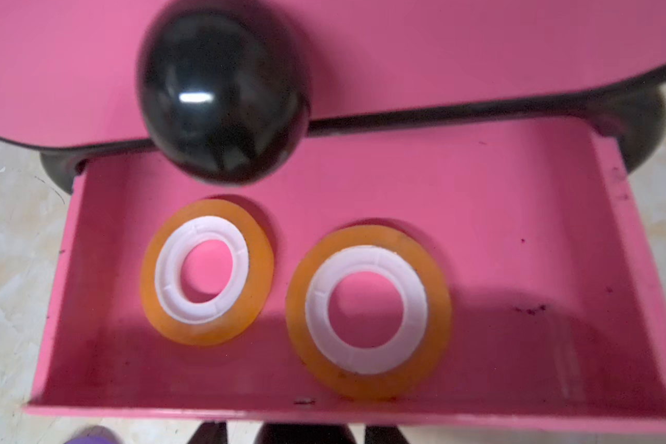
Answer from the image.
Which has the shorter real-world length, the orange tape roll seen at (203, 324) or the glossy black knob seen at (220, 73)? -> the glossy black knob
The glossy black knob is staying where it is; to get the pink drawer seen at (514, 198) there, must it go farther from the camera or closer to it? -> closer
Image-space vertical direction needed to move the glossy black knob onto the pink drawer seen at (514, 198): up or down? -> down
